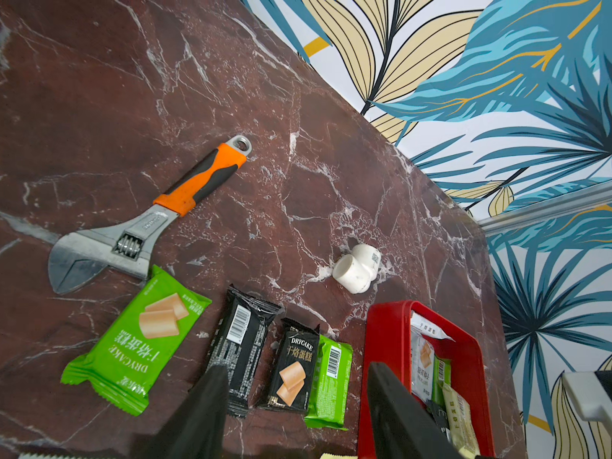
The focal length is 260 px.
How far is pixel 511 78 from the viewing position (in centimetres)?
44.0

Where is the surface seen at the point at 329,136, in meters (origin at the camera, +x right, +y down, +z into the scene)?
(0.035, -0.135, 0.399)

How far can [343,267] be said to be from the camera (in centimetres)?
31.0

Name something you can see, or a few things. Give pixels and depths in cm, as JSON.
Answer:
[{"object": "white pipe fitting", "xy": [356, 268], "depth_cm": 30.2}, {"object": "adjustable wrench", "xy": [153, 226], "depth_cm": 19.9}]

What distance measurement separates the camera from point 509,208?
0.721 metres

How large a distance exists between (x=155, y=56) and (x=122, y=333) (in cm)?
24.4

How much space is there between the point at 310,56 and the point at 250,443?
493 mm

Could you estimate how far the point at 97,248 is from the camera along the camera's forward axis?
17.0 centimetres

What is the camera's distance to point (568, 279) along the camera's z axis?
0.615 metres

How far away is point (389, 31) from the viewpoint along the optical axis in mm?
395

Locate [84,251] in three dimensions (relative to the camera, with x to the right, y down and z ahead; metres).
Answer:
(-0.147, 0.014, 0.165)

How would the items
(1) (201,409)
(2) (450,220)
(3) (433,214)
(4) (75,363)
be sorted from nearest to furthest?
1. (1) (201,409)
2. (4) (75,363)
3. (3) (433,214)
4. (2) (450,220)

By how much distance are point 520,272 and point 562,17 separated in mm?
538

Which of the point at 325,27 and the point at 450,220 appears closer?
the point at 325,27

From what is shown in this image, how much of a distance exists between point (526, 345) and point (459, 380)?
38.7 centimetres

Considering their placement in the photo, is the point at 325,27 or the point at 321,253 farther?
the point at 325,27

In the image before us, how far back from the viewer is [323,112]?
40.8cm

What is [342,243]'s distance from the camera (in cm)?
34.9
